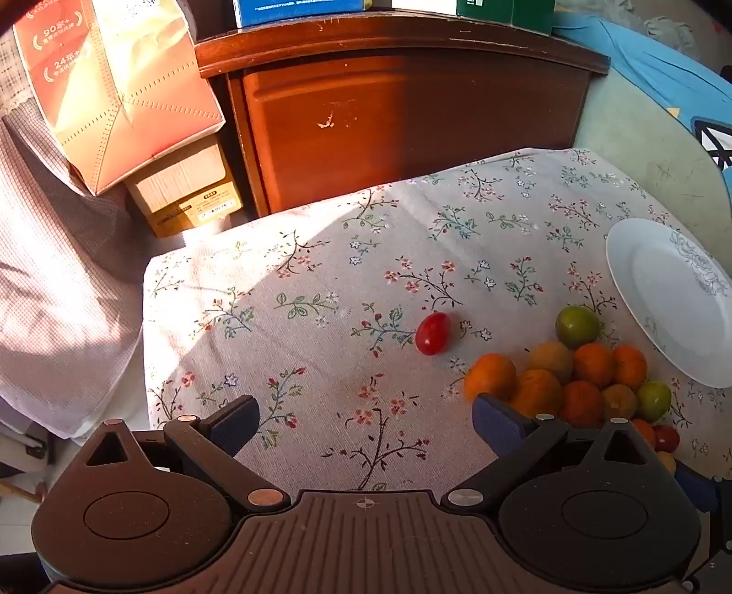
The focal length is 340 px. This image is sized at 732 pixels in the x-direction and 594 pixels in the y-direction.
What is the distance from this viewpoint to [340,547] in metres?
0.048

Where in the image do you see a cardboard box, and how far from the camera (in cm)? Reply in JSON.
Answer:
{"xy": [187, 191], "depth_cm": 35.6}

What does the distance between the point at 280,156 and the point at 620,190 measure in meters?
0.400

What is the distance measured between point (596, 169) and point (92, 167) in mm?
596

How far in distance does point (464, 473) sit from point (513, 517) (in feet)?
0.407

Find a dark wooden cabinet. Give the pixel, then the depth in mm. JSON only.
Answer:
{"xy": [402, 127], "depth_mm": 292}

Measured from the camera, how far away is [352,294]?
0.785 ft

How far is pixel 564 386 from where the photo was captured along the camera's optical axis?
176 mm

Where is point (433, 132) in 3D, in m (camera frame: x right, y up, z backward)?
(0.068, 0.187, -0.307)

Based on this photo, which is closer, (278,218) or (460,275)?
(460,275)

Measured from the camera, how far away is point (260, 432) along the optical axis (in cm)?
17.7

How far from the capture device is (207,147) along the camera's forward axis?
12.82 inches

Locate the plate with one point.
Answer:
(672,296)

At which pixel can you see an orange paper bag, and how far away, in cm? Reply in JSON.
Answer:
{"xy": [114, 91], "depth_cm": 19.4}

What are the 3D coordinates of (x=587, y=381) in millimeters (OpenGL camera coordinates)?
(135, -40, -175)

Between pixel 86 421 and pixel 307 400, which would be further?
pixel 86 421

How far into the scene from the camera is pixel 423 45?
216mm

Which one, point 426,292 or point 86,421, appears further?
point 86,421

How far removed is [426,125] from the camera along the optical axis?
0.979ft

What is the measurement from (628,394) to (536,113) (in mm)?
348

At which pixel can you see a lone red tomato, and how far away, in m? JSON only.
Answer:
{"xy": [433, 333], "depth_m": 0.202}

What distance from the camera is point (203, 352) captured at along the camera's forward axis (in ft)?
0.683
